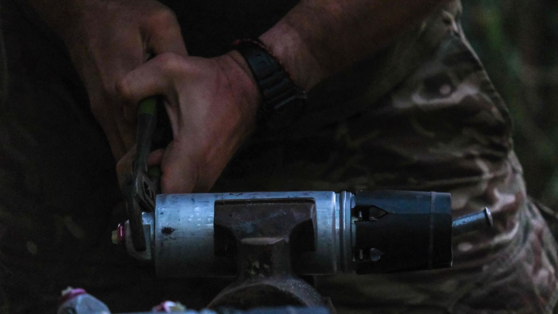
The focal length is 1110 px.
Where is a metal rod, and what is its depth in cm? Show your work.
Position in the image: (472, 222)
Opposite edges: (451, 229), (491, 216)
Size in pixels = sqrt((491 - 451)^2 + (229 - 216)^2) = 42 px
Actual size: about 2.7 cm
Depth = focal length * actual size / size in pixels = 1110 * 2.7 / 42 = 71.4 cm
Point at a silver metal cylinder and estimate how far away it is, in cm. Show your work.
Position in the image: (196, 233)
Opposite edges: (126, 245), (350, 230)
Size in pixels = sqrt((350 - 126)^2 + (245 - 230)^2) = 225 px
Actual size: about 14.6 cm
Depth = focal length * actual size / size in pixels = 1110 * 14.6 / 225 = 72.0 cm
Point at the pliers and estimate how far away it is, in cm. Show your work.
Position in the image: (141, 174)
Opposite edges: (137, 250), (149, 97)
Size in pixels = sqrt((149 - 137)^2 + (250 - 97)^2) = 153 px
Actual size: about 10.5 cm
Depth = focal length * actual size / size in pixels = 1110 * 10.5 / 153 = 76.2 cm
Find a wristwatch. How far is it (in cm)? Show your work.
Position in the image: (273, 86)
Opposite edges: (249, 39), (292, 124)
Size in pixels = sqrt((292 - 249)^2 + (124 - 39)^2) = 95 px
Actual size: about 7.3 cm
Depth = focal length * actual size / size in pixels = 1110 * 7.3 / 95 = 85.3 cm
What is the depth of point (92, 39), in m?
0.891
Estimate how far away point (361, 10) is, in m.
0.864
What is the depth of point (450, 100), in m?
1.003
